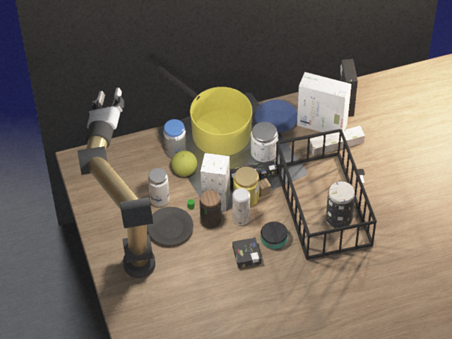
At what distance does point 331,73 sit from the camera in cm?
502.3

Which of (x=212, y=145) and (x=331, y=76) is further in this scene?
(x=331, y=76)

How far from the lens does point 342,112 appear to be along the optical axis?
4326mm

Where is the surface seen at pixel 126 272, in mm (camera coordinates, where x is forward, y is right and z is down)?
(4114, -305, 314)

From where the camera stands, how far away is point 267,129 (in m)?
4.303

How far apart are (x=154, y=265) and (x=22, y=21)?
2.974ft

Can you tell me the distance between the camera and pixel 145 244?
13.000 feet

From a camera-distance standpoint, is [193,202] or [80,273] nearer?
[193,202]

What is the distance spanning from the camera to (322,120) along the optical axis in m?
4.392

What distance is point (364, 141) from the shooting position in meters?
4.407

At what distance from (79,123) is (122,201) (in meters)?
1.115

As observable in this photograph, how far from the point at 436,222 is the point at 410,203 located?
104 mm

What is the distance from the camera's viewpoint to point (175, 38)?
15.126 ft

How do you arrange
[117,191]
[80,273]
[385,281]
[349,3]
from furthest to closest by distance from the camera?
1. [80,273]
2. [349,3]
3. [385,281]
4. [117,191]

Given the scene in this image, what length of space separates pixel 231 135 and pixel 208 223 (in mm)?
307

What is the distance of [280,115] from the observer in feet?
14.695

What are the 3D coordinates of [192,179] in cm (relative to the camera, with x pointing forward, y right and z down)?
(432.8, -10.8, 3.3)
